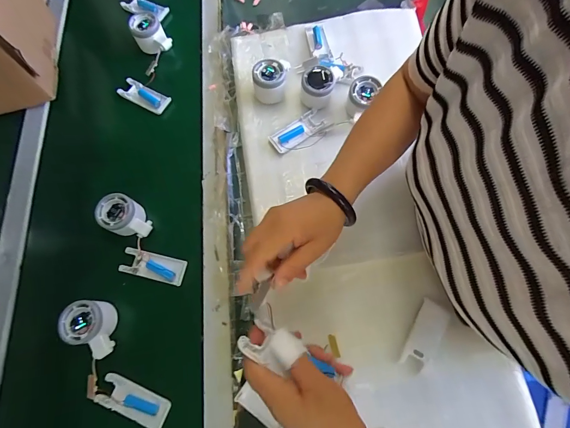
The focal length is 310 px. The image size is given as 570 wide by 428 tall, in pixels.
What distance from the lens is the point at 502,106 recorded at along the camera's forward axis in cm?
22.5

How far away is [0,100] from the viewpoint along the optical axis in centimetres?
58.8

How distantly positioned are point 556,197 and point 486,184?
0.053m

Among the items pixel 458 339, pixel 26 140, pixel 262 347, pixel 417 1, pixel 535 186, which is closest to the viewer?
pixel 535 186

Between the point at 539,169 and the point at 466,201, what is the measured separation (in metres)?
0.065

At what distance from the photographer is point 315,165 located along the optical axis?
55.5 centimetres

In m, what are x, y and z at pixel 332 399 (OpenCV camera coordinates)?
(0.039, 0.150, 0.253)

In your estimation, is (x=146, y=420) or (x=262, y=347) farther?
(x=146, y=420)

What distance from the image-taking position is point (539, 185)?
0.672 feet

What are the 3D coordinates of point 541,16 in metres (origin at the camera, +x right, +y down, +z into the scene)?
(0.154, -0.118, 0.187)

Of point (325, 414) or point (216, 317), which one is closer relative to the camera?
point (325, 414)

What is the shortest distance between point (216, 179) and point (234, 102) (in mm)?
175

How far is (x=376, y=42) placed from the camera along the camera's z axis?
2.196 feet

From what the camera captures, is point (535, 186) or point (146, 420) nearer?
point (535, 186)

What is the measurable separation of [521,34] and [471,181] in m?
0.105

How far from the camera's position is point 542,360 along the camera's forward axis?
8.81 inches

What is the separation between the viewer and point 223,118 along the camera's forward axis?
22.07 inches

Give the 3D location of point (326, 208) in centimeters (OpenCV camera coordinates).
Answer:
(4.2, -0.5, 32.0)

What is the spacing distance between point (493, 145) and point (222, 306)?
0.406m

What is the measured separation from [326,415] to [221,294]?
0.280m

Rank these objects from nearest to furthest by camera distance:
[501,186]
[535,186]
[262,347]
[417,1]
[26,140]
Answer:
[535,186] < [501,186] < [262,347] < [26,140] < [417,1]

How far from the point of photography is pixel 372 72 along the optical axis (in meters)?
0.706

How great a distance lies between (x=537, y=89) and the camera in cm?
20.0
